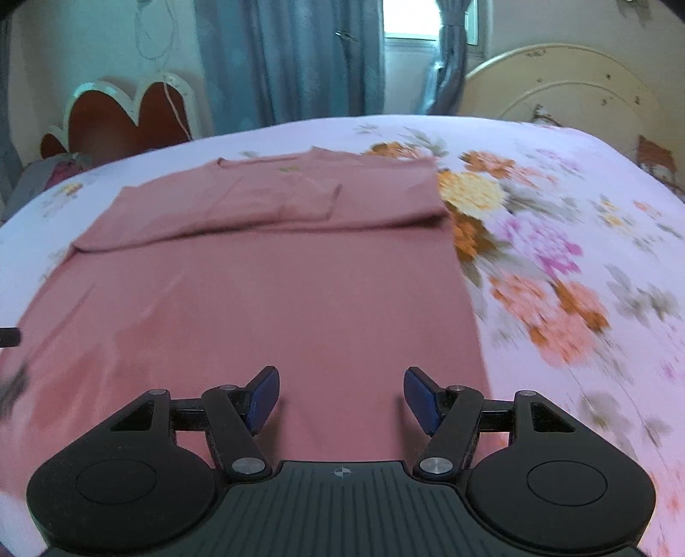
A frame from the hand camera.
(1) Determine whether the spot at pixel [333, 212] is located at a distance greater than 70 centimeters from the camera. Return a boolean.
Solution: False
(2) Would the spot at pixel [92, 154] be more than 80 centimeters from the camera in this shot? Return a boolean.
Solution: True
(3) Estimate the true distance between the spot at pixel [347, 285] and the spot at pixel [278, 74]. (Unit: cm) Digits only.
Solution: 141.5
(4) Please determine whether the spot at pixel [347, 285] is closer to the camera than the spot at pixel [159, 245]. Return a boolean.
Solution: True
(5) I wonder if the spot at pixel [335, 452] is further away from the camera than the spot at pixel [287, 181]. Return a boolean.
Solution: False
(6) Given 210 centimeters, is the spot at pixel [278, 74] nearer the camera than that? Return a boolean.
Solution: True
(7) I need the actual distance from the spot at pixel [92, 154] to the spot at pixel [335, 452], not the on-screen one. (Unit: cm) Digits only.
Solution: 225.4
